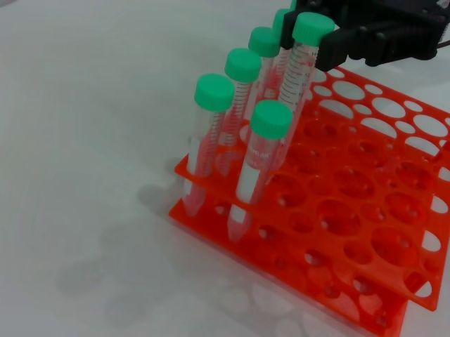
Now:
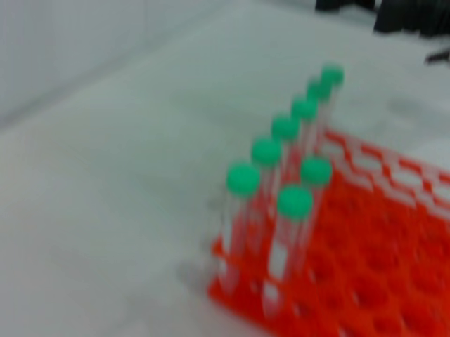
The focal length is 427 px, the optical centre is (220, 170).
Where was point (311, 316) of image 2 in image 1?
[278, 241]
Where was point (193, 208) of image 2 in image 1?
[158, 128]
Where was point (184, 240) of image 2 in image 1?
[147, 161]
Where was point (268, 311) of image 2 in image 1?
[234, 235]
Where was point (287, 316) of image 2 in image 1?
[253, 240]
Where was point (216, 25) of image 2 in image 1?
out of view
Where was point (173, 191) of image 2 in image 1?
[136, 108]
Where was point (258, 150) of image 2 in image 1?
[233, 59]
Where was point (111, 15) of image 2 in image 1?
out of view
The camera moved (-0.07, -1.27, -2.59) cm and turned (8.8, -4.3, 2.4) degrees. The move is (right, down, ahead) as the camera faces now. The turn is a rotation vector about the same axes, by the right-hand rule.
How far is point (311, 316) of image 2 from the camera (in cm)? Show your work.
Match in image 1: (278, 241)
Lens distortion: small
Without the rotation = (278, 241) rotated by (-8.8, 4.3, -2.4) degrees = (319, 309)
Shift in x = 319 - 311 = 8 px, too small to triangulate
Depth: about 30.7 cm
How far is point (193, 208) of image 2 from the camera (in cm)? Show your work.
Match in image 1: (158, 128)
Lens distortion: small
Without the rotation = (158, 128) rotated by (-8.8, 4.3, -2.4) degrees = (190, 196)
Shift in y = 196 - 208 = -12 px
Pixels from centre = 196 - 170 = 26 px
Depth = (focal length * move down - pixels from centre * move ahead) / shift = (427 * (-1.27) - 26 * (-2.59)) / (-12) = (-542.29 - (-67.34)) / (-12) = -474.95 / (-12) = 39.6 cm
